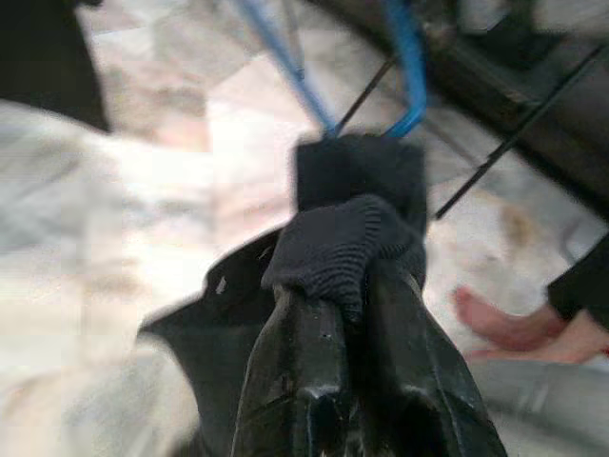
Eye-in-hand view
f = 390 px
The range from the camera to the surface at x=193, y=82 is 1.202 m.
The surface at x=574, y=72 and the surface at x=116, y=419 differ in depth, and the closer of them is the surface at x=116, y=419.
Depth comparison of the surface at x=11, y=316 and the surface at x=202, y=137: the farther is the surface at x=202, y=137.
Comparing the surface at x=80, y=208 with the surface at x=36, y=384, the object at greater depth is the surface at x=80, y=208.
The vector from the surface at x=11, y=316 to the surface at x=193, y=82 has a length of 0.806 m.
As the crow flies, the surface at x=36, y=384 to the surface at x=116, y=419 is 0.156 m.
